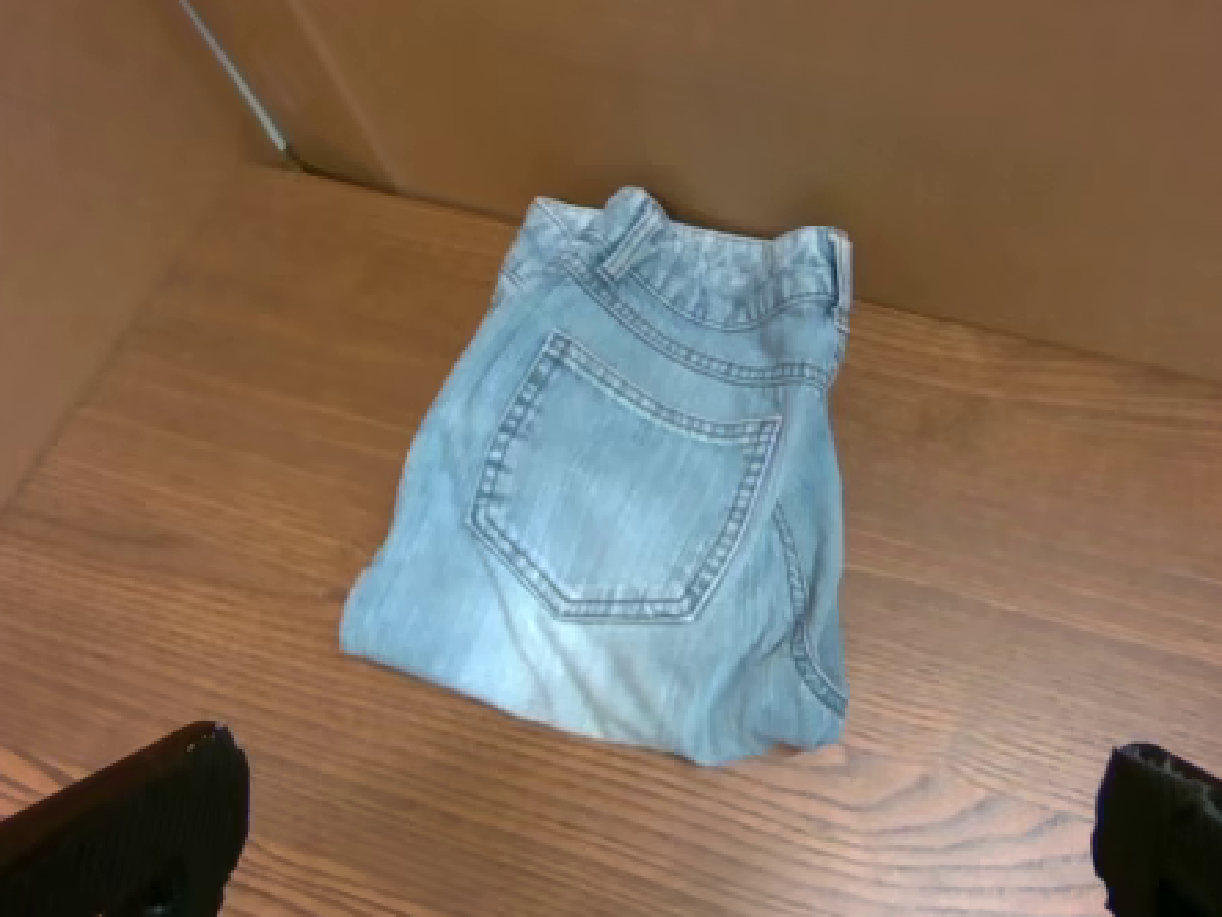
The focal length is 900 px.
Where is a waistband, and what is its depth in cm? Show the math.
Pixel: (719, 276)
Edge pixels: (578, 238), (850, 293)
Size in pixels = sqrt((850 - 578)^2 + (293 - 238)^2) = 278 px
True size: about 14.2 cm
Distance from the camera = focal length * true size / size in pixels = 900 * 14.2 / 278 = 46.0 cm
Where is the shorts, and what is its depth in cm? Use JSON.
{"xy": [598, 585], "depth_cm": 40.6}
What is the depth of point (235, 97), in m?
0.58
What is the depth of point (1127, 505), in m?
0.47
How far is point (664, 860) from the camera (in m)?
0.40
